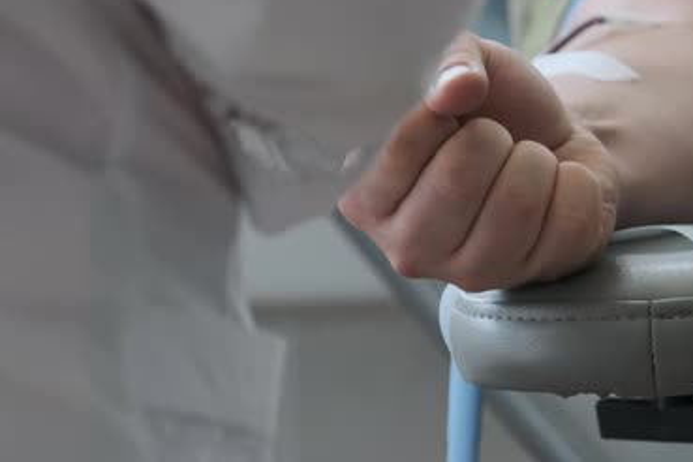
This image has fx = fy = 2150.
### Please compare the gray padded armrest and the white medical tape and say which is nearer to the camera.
Pretty sure it's the gray padded armrest.

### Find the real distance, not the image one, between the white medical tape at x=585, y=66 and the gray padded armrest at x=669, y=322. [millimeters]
Just about 179 mm.

